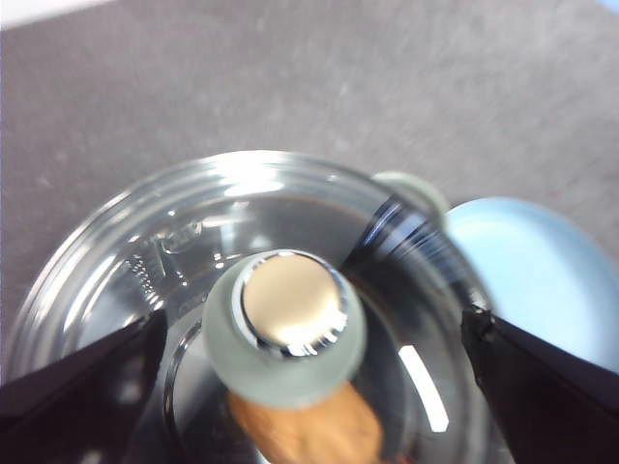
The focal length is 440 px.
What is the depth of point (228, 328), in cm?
19.1
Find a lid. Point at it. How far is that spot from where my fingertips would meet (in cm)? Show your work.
Where the fingertips would meet: at (316, 321), depth ≈ 13.3 cm
Lid: at (404, 335), depth ≈ 30.9 cm
Forward = object depth - fingertip depth = 30.9 - 13.3 = 17.6 cm
Right of the fingertips ≈ 6.2 cm
Down from the fingertips ≈ 4.6 cm
Distance = √(forward² + right² + down²) = √(17.6² + 6.2² + 4.6²) = 19.2 cm
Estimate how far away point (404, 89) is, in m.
0.555
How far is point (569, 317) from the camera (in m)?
0.409
